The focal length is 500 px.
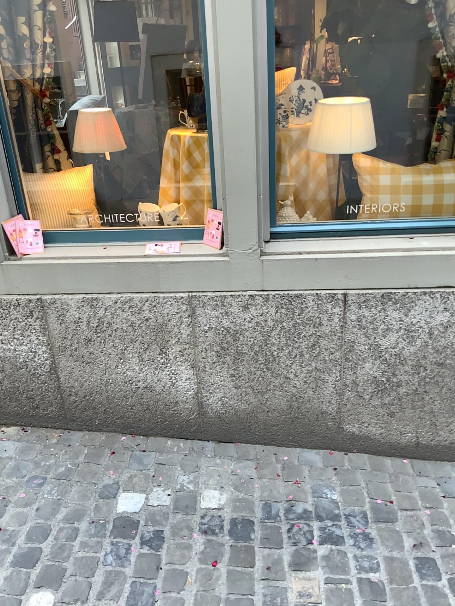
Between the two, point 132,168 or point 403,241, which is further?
point 132,168

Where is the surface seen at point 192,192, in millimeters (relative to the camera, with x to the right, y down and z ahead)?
(-160, -486, 2336)

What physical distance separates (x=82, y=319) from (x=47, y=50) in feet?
3.89

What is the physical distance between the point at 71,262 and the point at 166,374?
2.02 feet

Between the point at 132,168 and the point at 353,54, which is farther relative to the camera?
the point at 132,168

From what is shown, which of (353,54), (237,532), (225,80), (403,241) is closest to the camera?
(225,80)

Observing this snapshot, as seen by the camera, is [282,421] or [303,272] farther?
[282,421]

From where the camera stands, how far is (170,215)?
2.24 meters

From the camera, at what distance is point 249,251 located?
6.47ft

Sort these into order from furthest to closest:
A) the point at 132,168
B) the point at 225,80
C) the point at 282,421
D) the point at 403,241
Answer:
the point at 132,168 > the point at 282,421 > the point at 403,241 > the point at 225,80

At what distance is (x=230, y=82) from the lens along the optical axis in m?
1.72

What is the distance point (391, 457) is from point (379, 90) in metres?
2.11

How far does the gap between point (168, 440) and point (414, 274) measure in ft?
4.20

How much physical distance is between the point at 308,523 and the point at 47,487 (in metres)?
1.03

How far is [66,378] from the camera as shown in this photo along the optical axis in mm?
2240

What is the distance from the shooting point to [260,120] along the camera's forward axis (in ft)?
6.14

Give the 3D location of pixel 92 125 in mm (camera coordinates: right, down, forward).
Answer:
(-546, -697, 2049)

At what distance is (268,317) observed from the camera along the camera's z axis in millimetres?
2047

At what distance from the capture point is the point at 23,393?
2291 millimetres

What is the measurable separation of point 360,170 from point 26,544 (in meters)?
1.92

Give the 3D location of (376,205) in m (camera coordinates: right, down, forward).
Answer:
(0.62, -0.37, 2.08)

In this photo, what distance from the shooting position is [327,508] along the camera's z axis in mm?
1958

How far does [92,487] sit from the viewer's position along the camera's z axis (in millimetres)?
2008
